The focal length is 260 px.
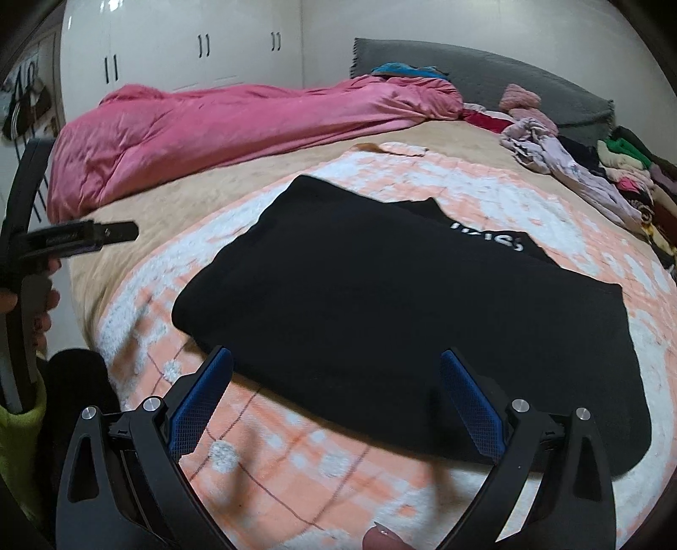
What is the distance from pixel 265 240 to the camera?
0.725 feet

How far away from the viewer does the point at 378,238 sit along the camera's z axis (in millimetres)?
225

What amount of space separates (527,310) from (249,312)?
22.6 centimetres

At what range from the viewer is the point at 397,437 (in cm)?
12.2

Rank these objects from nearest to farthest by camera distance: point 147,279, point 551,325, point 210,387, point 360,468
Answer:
point 210,387 < point 360,468 < point 551,325 < point 147,279

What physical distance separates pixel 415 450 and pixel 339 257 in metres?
0.151

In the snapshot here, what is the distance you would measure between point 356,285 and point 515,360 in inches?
5.03

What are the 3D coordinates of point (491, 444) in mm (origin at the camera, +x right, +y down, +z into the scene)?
(48, 51, 57)

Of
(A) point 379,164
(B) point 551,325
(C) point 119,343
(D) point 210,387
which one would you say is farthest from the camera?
(A) point 379,164

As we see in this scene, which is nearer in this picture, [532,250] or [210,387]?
[210,387]

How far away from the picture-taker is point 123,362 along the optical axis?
169 mm

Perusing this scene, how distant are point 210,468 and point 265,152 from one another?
60.6 centimetres

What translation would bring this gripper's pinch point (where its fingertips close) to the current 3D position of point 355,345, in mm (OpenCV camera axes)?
(11, 6, 34)

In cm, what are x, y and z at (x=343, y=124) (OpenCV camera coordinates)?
(2.1, -42.9, 63.2)

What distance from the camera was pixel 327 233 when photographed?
0.229 metres

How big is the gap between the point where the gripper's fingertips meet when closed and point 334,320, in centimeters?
4.4

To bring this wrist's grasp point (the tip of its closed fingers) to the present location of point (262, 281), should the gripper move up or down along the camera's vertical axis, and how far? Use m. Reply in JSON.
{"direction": "up", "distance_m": 0.034}

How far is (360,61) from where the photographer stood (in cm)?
161.2

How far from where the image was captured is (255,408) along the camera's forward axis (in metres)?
0.144

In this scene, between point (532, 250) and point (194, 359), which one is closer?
point (194, 359)

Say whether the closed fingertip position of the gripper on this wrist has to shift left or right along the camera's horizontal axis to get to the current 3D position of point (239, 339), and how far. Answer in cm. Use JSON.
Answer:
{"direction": "left", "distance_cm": 6.8}

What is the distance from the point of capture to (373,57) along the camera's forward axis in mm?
1538

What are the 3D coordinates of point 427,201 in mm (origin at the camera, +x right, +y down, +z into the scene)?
(107, -90, 281)

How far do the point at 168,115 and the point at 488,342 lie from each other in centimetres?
76.6

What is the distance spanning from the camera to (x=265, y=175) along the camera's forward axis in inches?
16.69

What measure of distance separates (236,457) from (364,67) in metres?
2.414

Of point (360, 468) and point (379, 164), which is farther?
point (379, 164)
